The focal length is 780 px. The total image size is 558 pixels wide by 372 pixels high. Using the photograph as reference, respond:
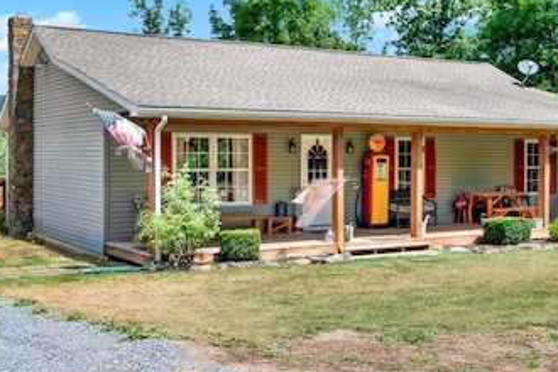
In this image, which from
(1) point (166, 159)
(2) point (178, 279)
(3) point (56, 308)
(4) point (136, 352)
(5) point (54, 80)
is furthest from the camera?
(5) point (54, 80)

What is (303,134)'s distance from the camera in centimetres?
1440

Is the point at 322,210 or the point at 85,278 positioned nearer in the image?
the point at 85,278

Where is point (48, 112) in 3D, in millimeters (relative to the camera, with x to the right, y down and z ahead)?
(-4516, -1456, 15565)

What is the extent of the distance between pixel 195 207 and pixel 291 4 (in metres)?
20.4

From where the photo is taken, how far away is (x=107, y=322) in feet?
24.7

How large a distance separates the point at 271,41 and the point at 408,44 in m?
5.32

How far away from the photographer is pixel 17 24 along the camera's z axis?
638 inches

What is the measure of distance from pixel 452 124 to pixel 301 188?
9.81 feet

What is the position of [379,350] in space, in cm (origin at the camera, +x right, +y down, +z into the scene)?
(84, 136, 646)

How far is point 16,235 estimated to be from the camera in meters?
16.7

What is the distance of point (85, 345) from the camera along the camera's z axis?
6.55 metres

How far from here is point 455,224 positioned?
16.4m

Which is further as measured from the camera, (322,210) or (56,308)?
(322,210)

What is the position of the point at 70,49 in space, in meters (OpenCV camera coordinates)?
(-3.69, -2.43, 14.00)

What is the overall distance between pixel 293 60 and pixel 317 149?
297 cm

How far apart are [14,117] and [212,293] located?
9.00 meters

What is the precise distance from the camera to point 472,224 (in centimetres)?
1631

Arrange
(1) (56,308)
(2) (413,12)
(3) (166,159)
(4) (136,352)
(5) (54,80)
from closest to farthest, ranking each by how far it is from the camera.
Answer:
(4) (136,352), (1) (56,308), (3) (166,159), (5) (54,80), (2) (413,12)

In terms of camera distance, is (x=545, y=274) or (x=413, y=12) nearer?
(x=545, y=274)

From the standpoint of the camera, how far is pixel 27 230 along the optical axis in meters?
16.8

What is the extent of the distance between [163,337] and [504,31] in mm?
20668

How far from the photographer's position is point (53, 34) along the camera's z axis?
14.8 m
